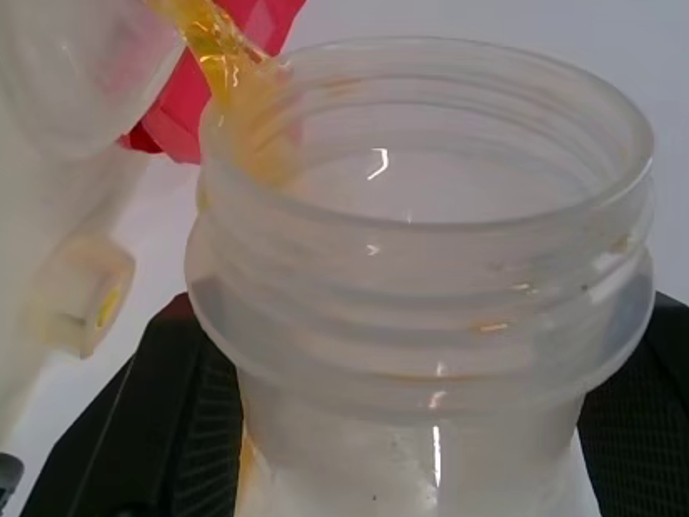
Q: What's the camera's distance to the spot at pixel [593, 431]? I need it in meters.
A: 0.082
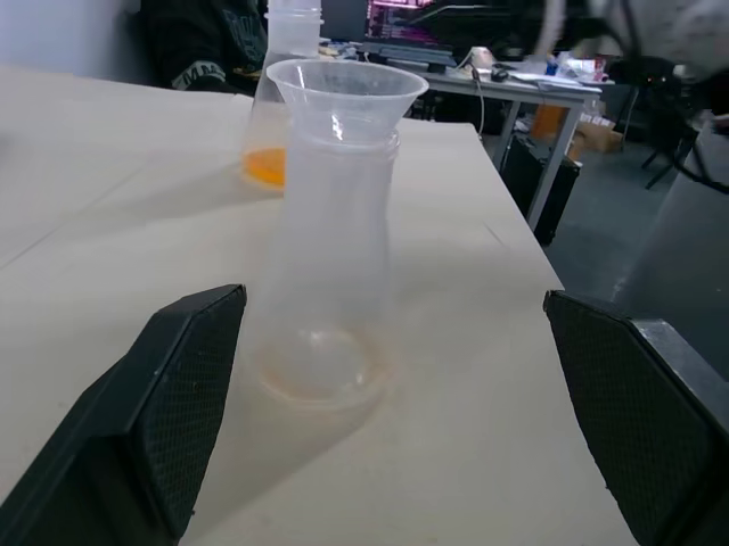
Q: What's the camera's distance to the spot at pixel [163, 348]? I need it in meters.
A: 0.067
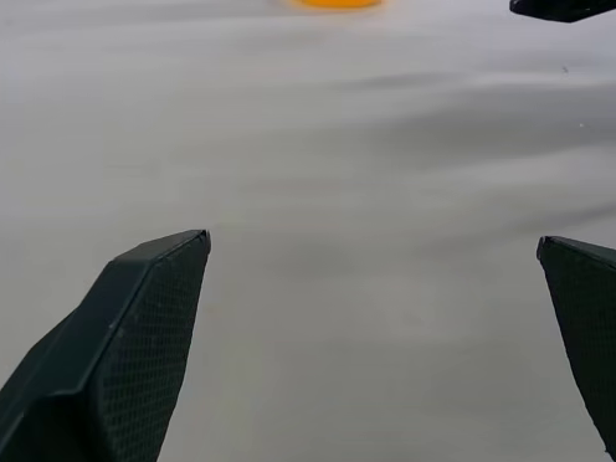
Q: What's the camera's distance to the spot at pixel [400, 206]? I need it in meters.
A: 0.184
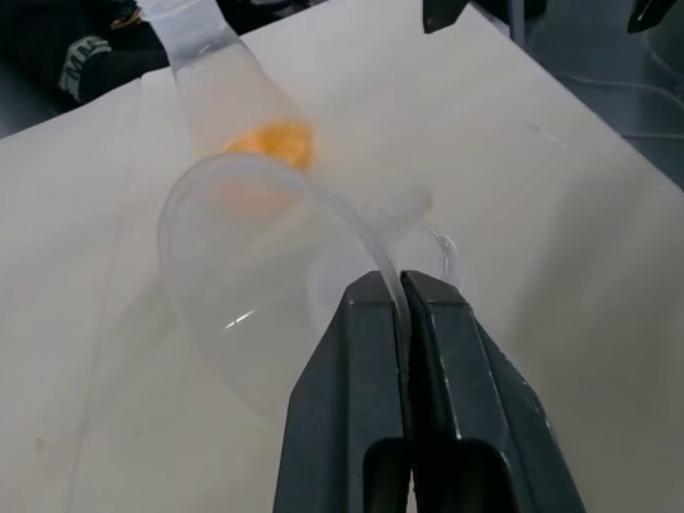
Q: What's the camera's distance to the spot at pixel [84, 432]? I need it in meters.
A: 0.307
